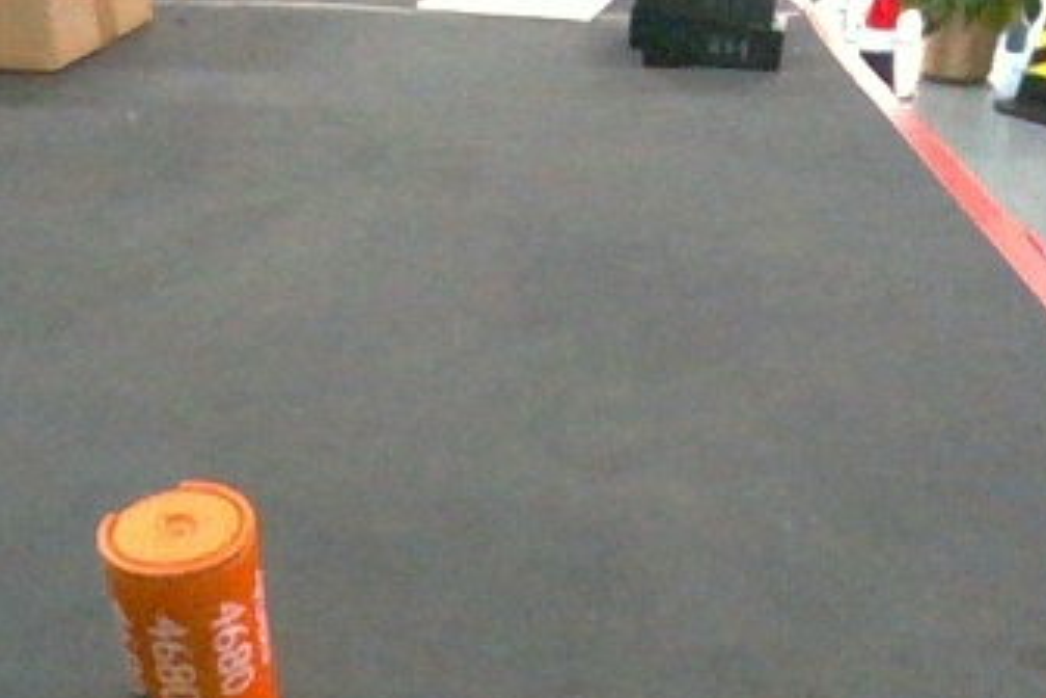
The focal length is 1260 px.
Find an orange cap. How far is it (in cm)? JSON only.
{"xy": [191, 627], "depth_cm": 36.2}
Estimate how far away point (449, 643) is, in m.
0.454
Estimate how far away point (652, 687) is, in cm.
43.6
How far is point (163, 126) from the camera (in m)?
1.024
